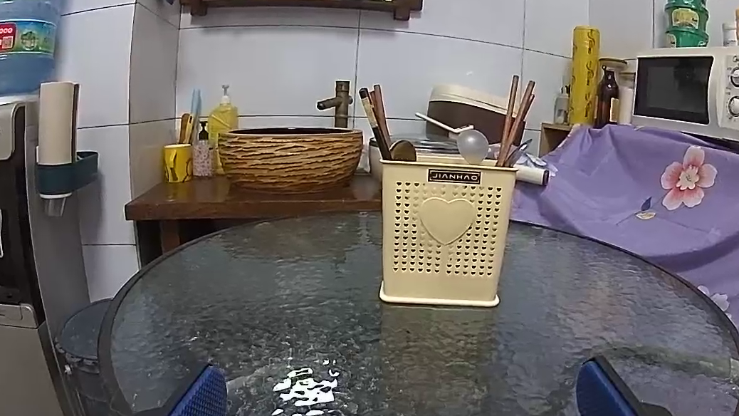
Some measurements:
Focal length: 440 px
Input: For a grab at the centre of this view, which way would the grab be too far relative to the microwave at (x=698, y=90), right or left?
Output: left
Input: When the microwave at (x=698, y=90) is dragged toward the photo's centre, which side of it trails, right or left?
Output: right
